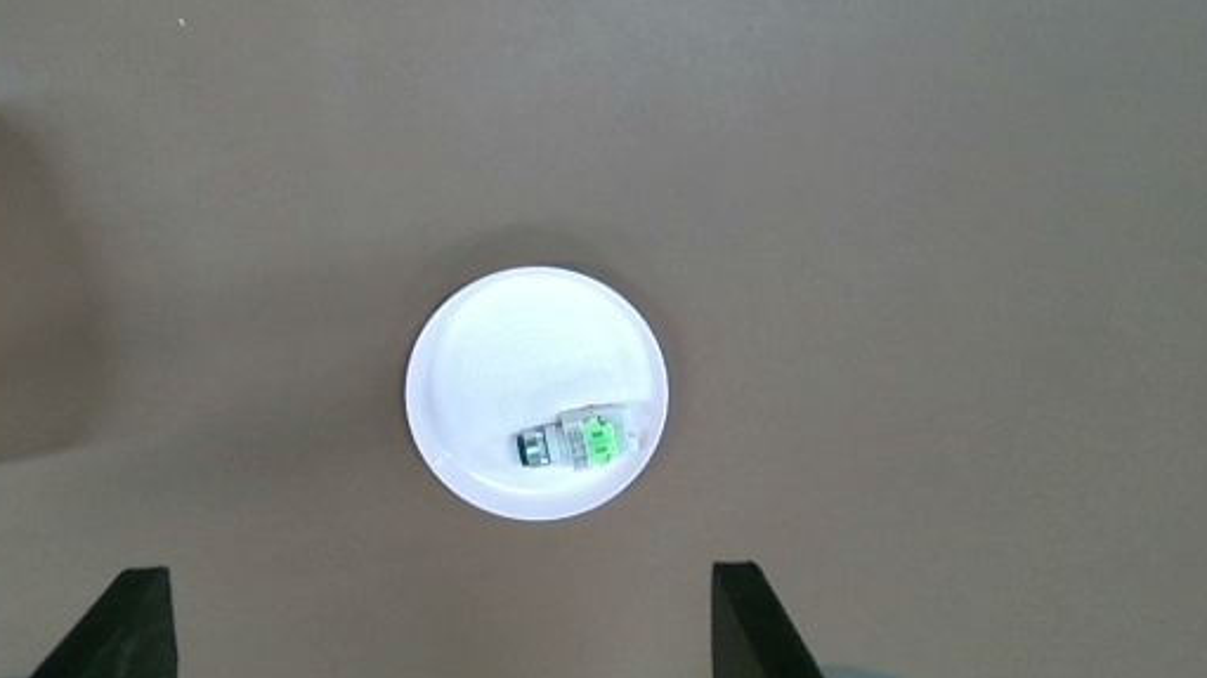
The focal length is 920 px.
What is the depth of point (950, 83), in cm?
62.4
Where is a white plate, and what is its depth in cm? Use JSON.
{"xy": [527, 346], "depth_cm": 64.9}
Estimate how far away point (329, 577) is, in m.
0.68
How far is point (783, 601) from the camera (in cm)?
68.0
